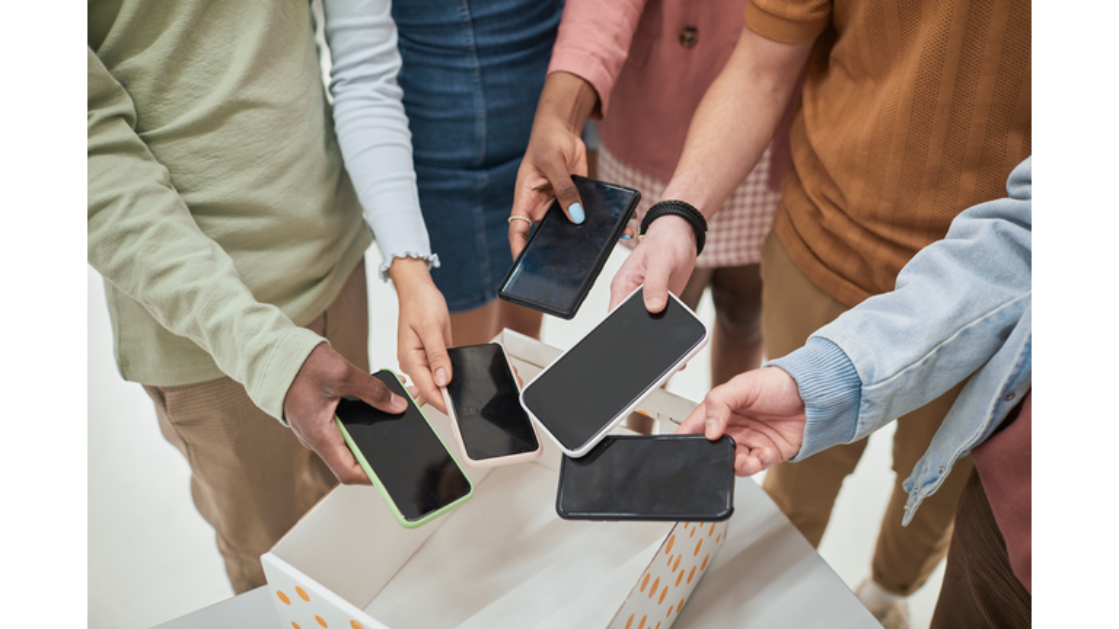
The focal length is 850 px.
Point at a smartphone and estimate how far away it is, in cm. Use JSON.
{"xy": [612, 372], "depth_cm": 65.1}
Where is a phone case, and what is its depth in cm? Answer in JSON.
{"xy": [628, 408], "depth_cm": 62.9}
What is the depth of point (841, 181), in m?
0.690
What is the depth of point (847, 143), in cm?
67.5
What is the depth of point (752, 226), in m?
0.929
